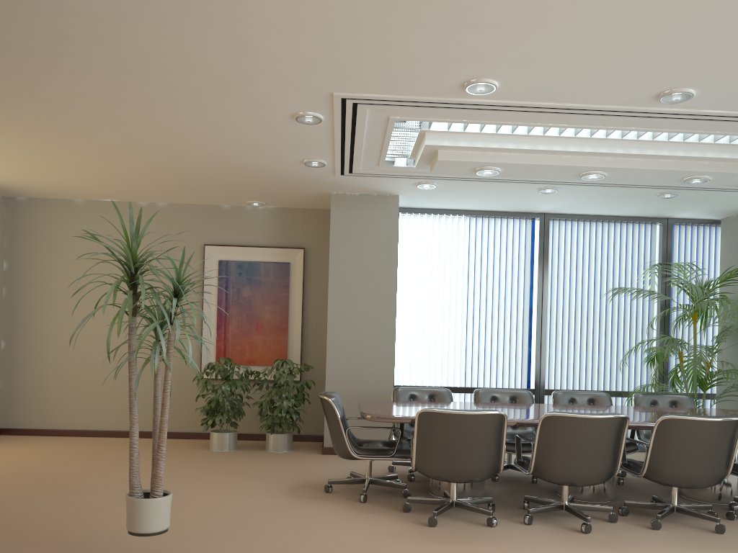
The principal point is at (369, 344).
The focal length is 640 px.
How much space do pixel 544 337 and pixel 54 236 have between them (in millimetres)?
6408

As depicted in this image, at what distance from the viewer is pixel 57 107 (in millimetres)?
4877

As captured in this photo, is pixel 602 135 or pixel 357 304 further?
pixel 357 304

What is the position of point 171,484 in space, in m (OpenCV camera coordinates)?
(-1.75, 1.25, 5.64)

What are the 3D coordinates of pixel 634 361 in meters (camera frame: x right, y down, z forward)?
(3.49, 0.22, 8.36)

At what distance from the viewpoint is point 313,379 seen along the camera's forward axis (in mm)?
8284

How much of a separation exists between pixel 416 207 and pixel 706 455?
4.66 metres

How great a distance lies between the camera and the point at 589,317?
8.28 metres

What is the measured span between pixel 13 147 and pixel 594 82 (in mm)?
5127

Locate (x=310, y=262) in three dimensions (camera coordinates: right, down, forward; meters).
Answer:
(-0.77, -1.06, 8.29)

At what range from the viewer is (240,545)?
401cm

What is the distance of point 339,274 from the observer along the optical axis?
24.2 ft

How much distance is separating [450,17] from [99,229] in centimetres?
618

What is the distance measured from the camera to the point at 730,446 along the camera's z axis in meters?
4.57

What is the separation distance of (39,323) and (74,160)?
2713 mm

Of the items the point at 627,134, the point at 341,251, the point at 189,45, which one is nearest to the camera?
the point at 189,45

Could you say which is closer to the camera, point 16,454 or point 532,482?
point 532,482

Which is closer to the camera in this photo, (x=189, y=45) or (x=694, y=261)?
(x=189, y=45)

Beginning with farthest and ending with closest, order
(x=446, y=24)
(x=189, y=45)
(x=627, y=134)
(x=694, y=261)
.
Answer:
(x=694, y=261) > (x=627, y=134) > (x=189, y=45) > (x=446, y=24)

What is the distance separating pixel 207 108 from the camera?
480 centimetres

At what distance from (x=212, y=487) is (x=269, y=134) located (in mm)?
3078

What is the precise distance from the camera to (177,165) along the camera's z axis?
6.42 metres

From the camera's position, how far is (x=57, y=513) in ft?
15.2
